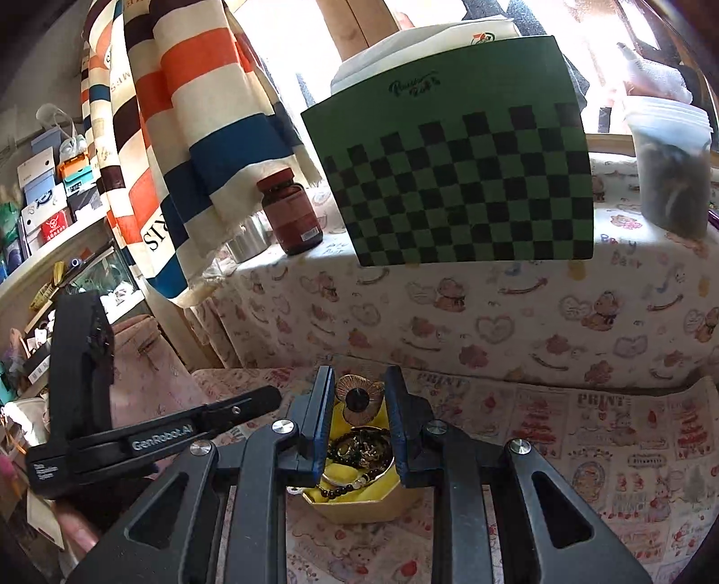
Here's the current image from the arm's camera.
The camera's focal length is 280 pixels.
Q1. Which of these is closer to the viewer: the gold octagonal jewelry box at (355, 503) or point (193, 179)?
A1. the gold octagonal jewelry box at (355, 503)

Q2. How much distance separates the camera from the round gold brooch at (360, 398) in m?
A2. about 0.119 m

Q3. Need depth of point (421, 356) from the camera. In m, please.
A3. about 0.286 m

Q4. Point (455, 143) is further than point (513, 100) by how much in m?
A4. about 0.033 m

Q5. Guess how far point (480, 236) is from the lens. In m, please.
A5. about 0.157 m

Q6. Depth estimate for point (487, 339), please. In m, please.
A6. about 0.230 m

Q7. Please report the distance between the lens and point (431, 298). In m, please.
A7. about 0.236 m

